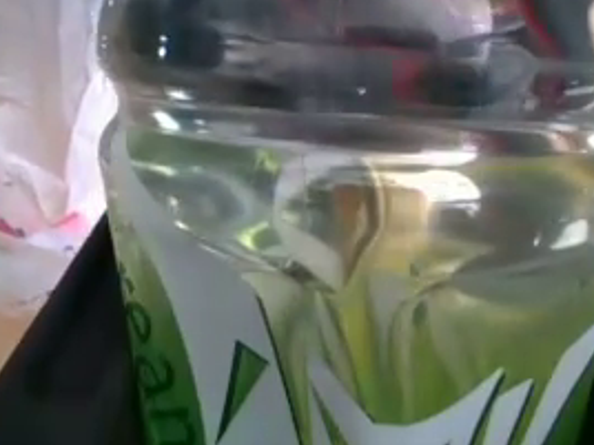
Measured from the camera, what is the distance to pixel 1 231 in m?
0.320

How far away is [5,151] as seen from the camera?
0.468 meters

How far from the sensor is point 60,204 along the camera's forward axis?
448mm

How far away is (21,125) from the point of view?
1.564 ft

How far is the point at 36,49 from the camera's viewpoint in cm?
47.5

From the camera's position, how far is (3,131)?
472 millimetres

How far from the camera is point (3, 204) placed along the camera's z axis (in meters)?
0.437

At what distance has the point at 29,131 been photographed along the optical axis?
1.566 ft

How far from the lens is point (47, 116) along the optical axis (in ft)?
1.569
